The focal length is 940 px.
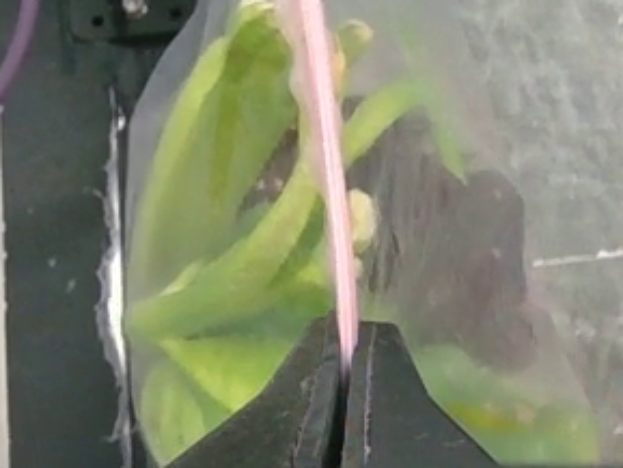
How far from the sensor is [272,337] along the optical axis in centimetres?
17.1

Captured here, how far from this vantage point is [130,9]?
482 millimetres

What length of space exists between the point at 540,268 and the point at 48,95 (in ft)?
0.86

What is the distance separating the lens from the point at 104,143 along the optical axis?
0.48m

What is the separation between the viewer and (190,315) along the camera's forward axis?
188 millimetres

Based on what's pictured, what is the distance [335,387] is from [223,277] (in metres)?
0.07

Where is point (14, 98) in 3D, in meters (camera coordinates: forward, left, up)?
(0.487, 0.149, 0.069)

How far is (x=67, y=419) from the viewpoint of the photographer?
1.453 ft

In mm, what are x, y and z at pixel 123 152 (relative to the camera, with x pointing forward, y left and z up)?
(474, 92, 41)

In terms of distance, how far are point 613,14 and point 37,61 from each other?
0.987 ft

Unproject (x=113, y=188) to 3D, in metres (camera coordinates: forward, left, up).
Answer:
(0.469, 0.096, 0.022)

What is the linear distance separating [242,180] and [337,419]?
78mm

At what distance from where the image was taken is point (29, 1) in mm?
473

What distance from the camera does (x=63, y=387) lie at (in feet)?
1.47

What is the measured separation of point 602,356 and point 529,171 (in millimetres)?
99

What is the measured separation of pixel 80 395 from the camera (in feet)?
1.46

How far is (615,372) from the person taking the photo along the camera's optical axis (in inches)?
17.15
